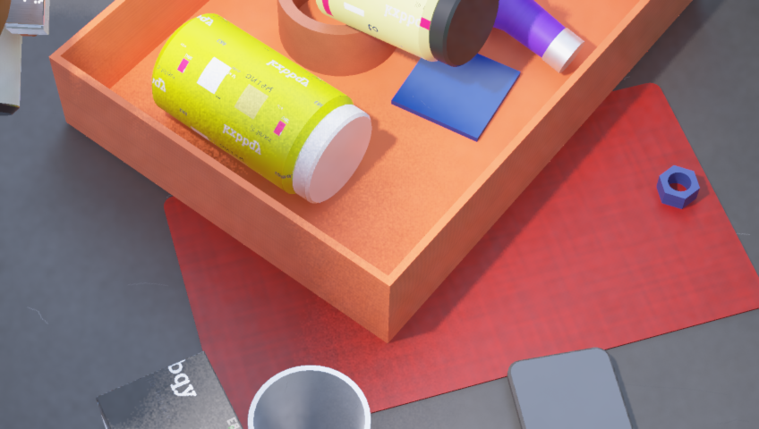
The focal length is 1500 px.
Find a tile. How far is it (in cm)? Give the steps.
Location: (457, 93)
Endpoints: (413, 68), (499, 107)
Size in the image = √((499 − 413)² + (107 − 68)²) = 94 px
Real size ≈ 7.2 cm
Distance from the camera = focal length × real size ÷ size in the image = 1500 × 7.2 ÷ 94 = 114.9 cm
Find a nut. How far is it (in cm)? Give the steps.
Location: (681, 179)
Endpoints: (658, 181), (698, 193)
Size in the image = √((698 − 658)² + (193 − 181)²) = 42 px
Real size ≈ 2.9 cm
Distance from the camera = focal length × real size ÷ size in the image = 1500 × 2.9 ÷ 42 = 103.6 cm
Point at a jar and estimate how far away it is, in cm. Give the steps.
Location: (260, 107)
Endpoints: (165, 43), (355, 169)
Size in the image = √((355 − 165)² + (169 − 43)²) = 228 px
Real size ≈ 16.0 cm
Distance from the camera = focal length × real size ÷ size in the image = 1500 × 16.0 ÷ 228 = 105.3 cm
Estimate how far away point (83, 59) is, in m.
1.07
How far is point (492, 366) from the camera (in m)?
1.00
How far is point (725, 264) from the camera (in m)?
1.05
